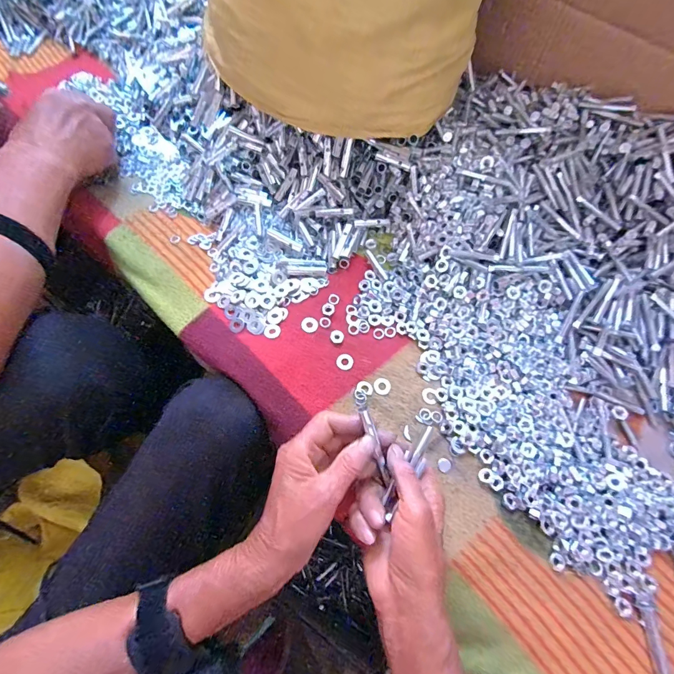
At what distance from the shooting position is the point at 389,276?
1.390ft

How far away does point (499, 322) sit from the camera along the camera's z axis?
0.388 meters

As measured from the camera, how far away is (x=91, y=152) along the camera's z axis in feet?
1.420

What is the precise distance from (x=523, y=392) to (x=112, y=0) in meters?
0.803

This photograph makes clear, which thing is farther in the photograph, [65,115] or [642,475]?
[65,115]

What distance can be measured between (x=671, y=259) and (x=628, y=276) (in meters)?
0.046

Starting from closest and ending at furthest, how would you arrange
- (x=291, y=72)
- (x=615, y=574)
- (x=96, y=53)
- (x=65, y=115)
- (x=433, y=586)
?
(x=433, y=586), (x=615, y=574), (x=291, y=72), (x=65, y=115), (x=96, y=53)

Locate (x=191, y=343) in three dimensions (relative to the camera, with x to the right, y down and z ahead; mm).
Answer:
(-161, 7, 416)

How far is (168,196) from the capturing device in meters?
0.484

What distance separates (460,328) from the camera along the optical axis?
0.393 meters

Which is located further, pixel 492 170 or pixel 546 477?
pixel 492 170

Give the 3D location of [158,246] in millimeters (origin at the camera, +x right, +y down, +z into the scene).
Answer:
(-216, -109, 455)

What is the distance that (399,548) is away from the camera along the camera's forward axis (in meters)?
0.263

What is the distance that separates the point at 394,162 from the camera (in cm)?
42.4

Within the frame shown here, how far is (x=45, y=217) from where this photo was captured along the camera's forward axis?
38.5 cm

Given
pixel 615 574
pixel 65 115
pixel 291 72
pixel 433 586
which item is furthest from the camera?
pixel 65 115

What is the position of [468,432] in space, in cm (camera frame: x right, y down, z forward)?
(12.7, 9.3, 36.3)

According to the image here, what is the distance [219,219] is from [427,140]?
10.45 inches

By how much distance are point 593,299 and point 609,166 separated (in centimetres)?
16.2

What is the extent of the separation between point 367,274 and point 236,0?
0.292 meters

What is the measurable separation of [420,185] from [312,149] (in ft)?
0.455

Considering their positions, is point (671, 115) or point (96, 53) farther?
point (96, 53)

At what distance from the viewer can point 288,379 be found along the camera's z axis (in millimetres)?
385
